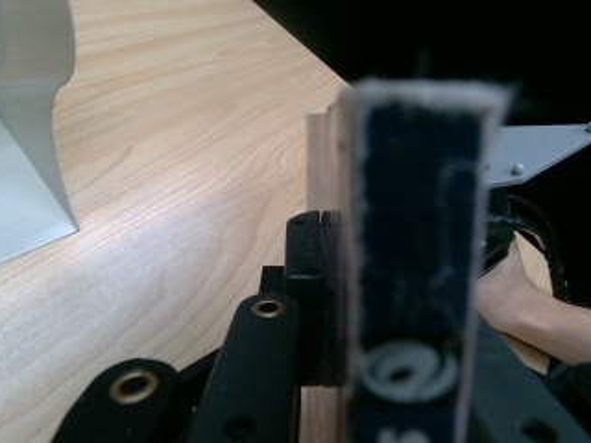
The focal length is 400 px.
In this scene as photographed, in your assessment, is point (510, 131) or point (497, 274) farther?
point (497, 274)

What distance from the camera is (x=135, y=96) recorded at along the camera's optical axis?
33.3 centimetres

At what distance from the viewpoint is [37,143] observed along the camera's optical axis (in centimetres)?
23.5

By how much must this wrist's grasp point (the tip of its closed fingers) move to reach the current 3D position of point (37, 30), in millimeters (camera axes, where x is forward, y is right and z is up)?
(56, -119, 90)

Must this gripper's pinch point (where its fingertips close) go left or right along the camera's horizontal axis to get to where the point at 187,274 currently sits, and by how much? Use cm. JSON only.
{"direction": "left", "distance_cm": 8.0}

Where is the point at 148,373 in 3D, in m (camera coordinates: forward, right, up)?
(0.062, -0.023, -0.024)

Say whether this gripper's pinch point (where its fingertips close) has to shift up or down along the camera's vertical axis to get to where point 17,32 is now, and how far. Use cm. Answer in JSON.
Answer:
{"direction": "up", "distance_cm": 9.6}

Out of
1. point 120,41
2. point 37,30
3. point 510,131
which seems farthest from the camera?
point 120,41

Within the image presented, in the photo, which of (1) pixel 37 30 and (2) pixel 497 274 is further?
(2) pixel 497 274

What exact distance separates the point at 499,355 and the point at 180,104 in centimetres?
33.9

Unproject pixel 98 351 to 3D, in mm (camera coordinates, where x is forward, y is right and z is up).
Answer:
(217, -107, -71)

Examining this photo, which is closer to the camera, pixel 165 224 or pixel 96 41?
pixel 165 224

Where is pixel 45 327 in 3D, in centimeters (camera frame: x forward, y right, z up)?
(21.3, -13.5, -5.7)

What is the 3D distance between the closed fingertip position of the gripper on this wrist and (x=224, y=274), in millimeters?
173

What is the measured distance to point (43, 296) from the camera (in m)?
0.222

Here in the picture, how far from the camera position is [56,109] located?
294mm

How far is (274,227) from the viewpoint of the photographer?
0.314m

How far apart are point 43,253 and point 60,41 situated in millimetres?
129

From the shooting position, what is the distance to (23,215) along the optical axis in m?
0.241

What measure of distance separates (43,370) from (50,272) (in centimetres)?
5.6

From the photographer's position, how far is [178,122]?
0.336 metres

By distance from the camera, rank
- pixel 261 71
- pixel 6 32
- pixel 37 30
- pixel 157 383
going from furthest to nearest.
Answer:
pixel 261 71, pixel 6 32, pixel 37 30, pixel 157 383

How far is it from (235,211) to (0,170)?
153 mm

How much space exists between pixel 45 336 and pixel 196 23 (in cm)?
35.1

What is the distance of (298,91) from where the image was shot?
0.430m

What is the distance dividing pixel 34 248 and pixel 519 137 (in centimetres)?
28.9

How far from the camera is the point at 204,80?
0.380 metres
